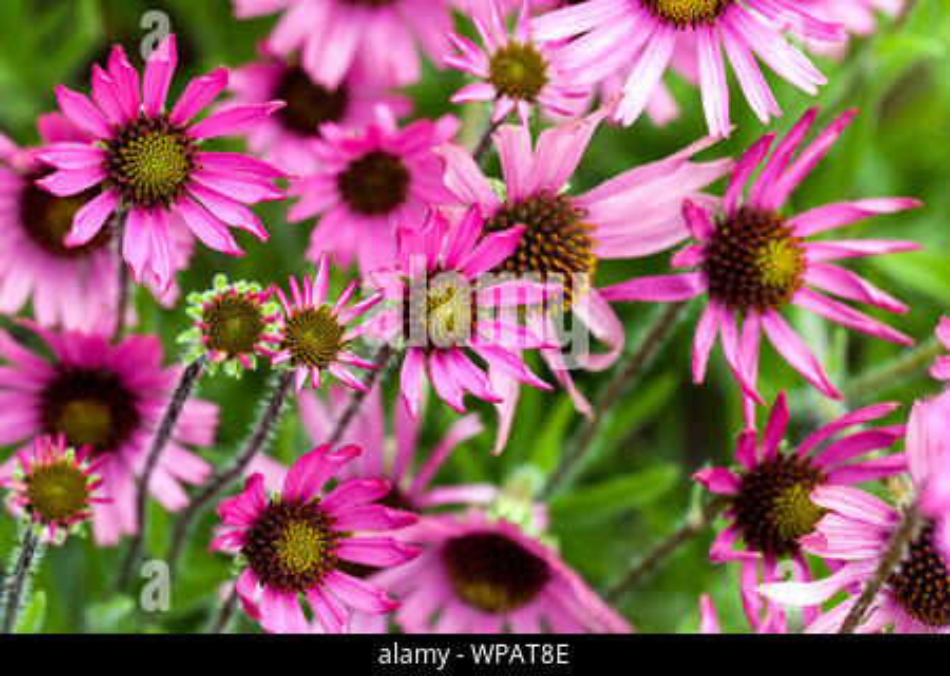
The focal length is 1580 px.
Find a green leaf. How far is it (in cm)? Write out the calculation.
Position in the image: (613, 495)
Endpoints: (552, 516), (678, 474)
Apparent span = sqrt((678 - 552)^2 + (516 - 474)^2) = 133 px
True span: about 4.8 cm
Depth = focal length * true span / apparent span = 1580 * 4.8 / 133 = 57.0 cm
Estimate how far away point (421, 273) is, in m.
0.417
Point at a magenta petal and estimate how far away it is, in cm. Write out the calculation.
Position in the image: (657, 288)
Endpoints: (598, 292), (704, 284)
Apparent span = sqrt((704 - 598)^2 + (292 - 284)^2) = 106 px
True span: about 3.2 cm
Depth = focal length * true span / apparent span = 1580 * 3.2 / 106 = 47.7 cm
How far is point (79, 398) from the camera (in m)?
0.513
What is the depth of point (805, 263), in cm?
49.7
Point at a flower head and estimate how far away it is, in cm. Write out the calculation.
Position in the image: (579, 224)
Endpoints: (554, 127), (592, 415)
Apparent span = sqrt((592 - 554)^2 + (415 - 127)^2) = 290 px
True span: about 8.4 cm
Depth = focal length * true span / apparent span = 1580 * 8.4 / 290 = 45.8 cm
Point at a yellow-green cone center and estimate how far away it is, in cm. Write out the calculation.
Position in the image: (233, 324)
Endpoints: (233, 294), (233, 355)
Apparent span = 355 - 294 = 61 px
True span: about 1.6 cm
Depth = focal length * true span / apparent span = 1580 * 1.6 / 61 = 41.4 cm
